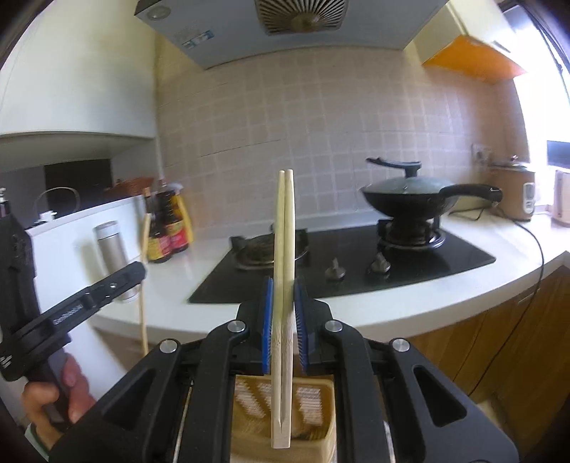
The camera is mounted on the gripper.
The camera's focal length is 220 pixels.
At what distance from the camera does the surface at (454, 336) appear? Round it. 32 centimetres
Has the lidded wok at (410, 199) got more than 60 centimetres of space between it and the camera? (Y/N) N
Compare the depth of the surface at (381, 102) and the black gas hob at (356, 264); which is closer to the camera? the black gas hob at (356, 264)
Need depth of the surface at (366, 308) from the camera. Round it. 33 centimetres
how far is it the black gas hob at (356, 264) to the surface at (253, 99)
Round it. 72 centimetres
What distance separates the surface at (173, 219) from the camera? Round it. 76 centimetres
